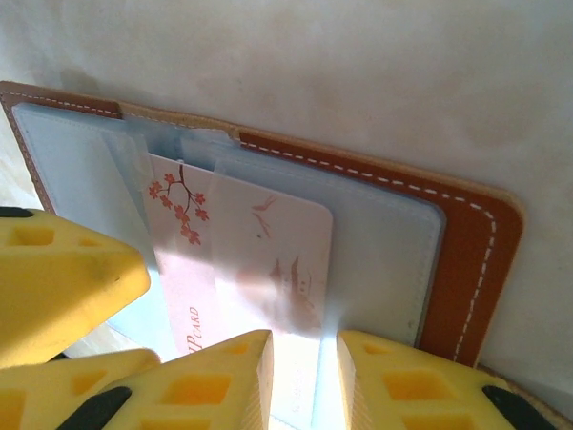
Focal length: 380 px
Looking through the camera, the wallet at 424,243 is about 7 centimeters away.
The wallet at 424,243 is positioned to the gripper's right.
